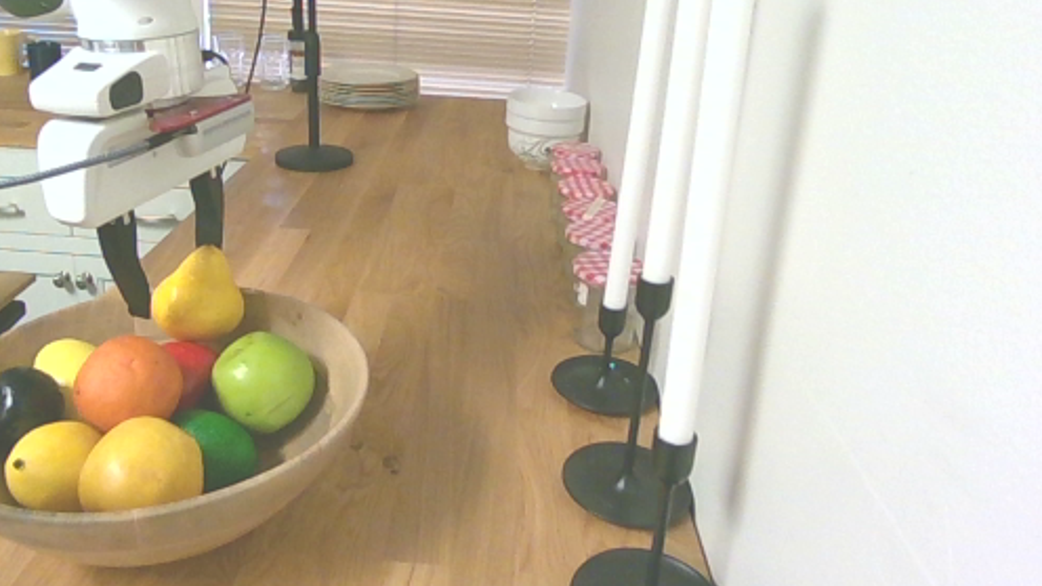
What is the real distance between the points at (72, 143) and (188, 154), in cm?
11.6
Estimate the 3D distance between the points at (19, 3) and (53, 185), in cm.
14.5
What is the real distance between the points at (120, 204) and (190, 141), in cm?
8.6
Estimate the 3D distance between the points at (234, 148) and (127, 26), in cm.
16.5
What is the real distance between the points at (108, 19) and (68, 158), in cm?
10.3
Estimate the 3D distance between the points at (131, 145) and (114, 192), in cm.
3.8
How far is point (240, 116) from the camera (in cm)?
72.6
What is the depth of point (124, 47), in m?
0.59
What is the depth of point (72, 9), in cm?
60.3
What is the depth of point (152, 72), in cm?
59.3
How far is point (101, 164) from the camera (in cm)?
58.5
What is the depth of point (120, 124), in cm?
58.5
